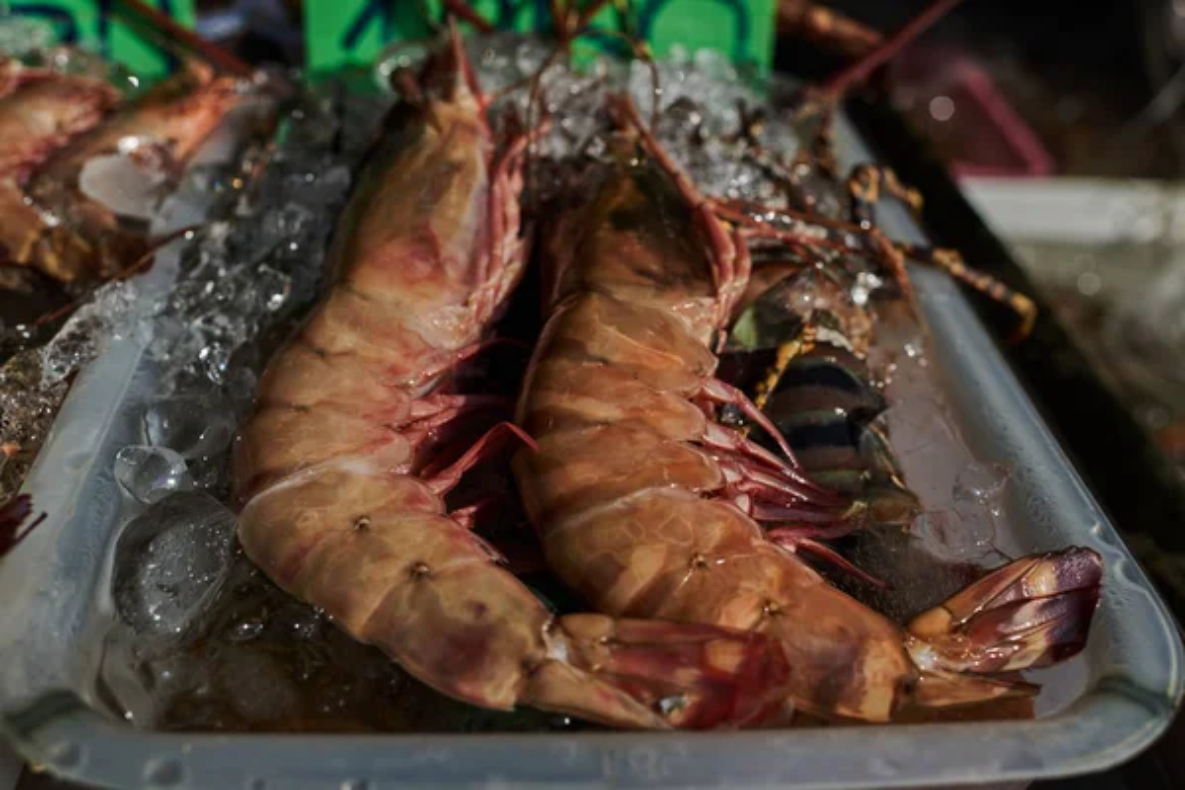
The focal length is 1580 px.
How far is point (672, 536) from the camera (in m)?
0.379
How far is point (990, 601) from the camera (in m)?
0.373
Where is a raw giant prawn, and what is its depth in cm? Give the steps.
Location: (384, 433)
Edges: (401, 83), (544, 706)
Apparent span = sqrt((544 - 401)^2 + (706 - 83)^2) = 639 px
Real span ≈ 16.3 cm
Depth = focal length * real span / apparent span = 1580 * 16.3 / 639 = 40.3 cm
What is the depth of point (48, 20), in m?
0.613
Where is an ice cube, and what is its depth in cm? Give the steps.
Location: (172, 563)
Edges: (135, 629), (210, 496)
Apparent span = sqrt((210 - 135)^2 + (629 - 496)^2) = 153 px
Real span ≈ 3.7 cm
Depth = focal length * real span / apparent span = 1580 * 3.7 / 153 = 38.2 cm
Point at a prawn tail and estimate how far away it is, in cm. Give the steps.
Location: (658, 674)
Edges: (538, 668), (787, 680)
Apparent span = sqrt((787 - 538)^2 + (680 - 668)^2) = 249 px
Real span ≈ 5.5 cm
Depth = focal length * real span / apparent span = 1580 * 5.5 / 249 = 34.9 cm
